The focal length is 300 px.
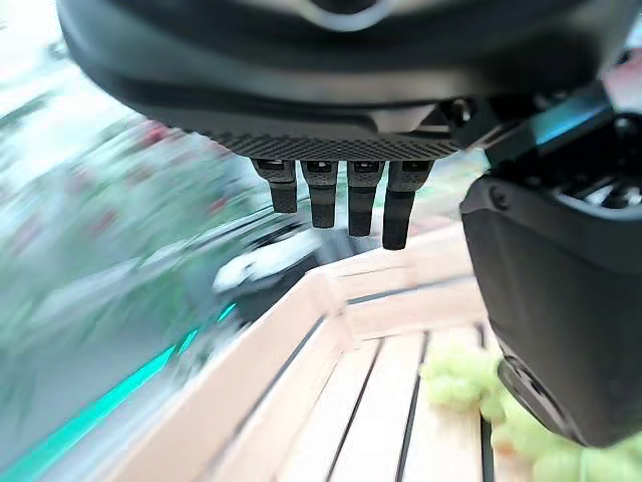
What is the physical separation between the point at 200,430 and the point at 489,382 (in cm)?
23.7

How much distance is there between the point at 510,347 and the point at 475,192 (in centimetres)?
5.4

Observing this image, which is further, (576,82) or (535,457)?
(535,457)

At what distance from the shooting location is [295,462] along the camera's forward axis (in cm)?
28.2

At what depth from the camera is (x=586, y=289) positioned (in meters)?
0.061

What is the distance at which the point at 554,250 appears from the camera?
2.32 inches

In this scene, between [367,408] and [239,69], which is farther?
[367,408]

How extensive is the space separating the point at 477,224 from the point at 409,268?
1.082 feet

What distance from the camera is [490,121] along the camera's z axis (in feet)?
0.179

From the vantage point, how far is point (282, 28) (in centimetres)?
4.2

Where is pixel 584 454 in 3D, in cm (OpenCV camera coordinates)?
(13.5, 11.0, 16.5)

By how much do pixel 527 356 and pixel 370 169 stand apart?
3.36 inches

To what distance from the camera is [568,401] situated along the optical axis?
83 millimetres

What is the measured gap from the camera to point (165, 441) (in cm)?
22.1

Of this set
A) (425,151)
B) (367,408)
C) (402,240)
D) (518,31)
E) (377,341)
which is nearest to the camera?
(518,31)

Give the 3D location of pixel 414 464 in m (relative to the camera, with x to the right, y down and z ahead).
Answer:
(0.061, 0.164, 0.236)

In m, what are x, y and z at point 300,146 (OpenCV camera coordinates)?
(-0.009, -0.026, 0.074)

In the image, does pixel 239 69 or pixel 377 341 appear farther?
pixel 377 341

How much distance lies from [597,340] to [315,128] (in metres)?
0.076

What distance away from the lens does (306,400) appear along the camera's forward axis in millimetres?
341

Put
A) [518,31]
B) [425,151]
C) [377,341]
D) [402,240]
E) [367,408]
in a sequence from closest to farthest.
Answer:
[518,31] < [425,151] < [402,240] < [367,408] < [377,341]

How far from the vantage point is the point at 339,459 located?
26.8 cm

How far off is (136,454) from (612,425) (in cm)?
25.9
